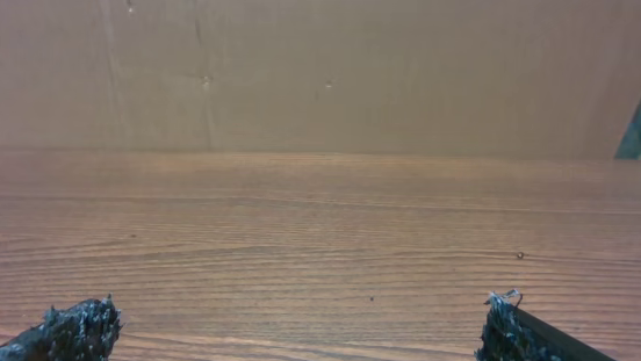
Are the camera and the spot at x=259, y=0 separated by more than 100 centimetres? no
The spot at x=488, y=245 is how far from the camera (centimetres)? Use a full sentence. The camera sees the spot at x=488, y=245 at a depth of 41.4 centimetres.
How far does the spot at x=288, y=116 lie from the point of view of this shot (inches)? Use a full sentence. The distance from the camera to the spot at x=288, y=116 is 23.7 inches.
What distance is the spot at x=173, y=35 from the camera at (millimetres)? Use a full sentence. In this image, the depth of the spot at x=173, y=35 is roughly 549 millimetres.
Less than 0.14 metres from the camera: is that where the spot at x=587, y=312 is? no
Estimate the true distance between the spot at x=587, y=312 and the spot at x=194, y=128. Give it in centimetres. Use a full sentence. The segment joining the spot at x=587, y=312 and the spot at x=194, y=128 has a length of 55.7 centimetres.
